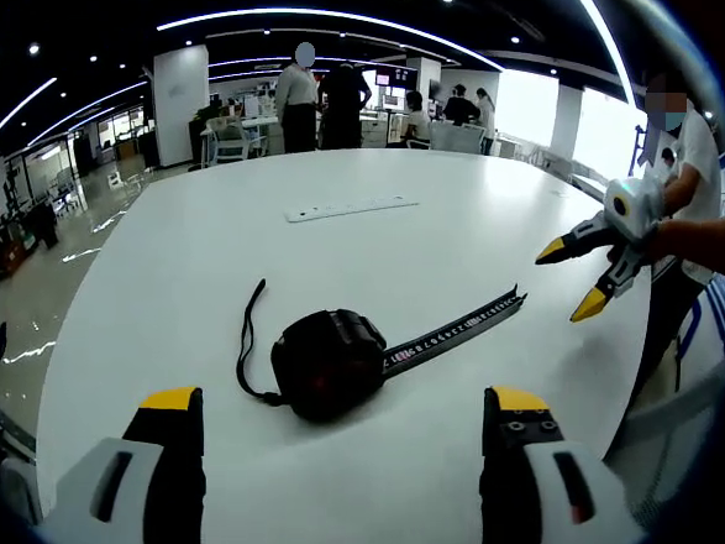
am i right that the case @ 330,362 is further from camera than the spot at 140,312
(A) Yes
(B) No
(B)
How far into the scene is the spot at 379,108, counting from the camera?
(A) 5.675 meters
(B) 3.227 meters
(B)
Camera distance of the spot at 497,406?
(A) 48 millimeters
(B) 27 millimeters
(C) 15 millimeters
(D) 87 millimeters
(D)
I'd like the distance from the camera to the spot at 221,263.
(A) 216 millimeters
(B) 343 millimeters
(B)
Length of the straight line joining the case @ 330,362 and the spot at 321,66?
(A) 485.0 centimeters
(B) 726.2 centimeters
(B)
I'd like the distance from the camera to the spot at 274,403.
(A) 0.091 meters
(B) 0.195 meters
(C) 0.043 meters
(B)
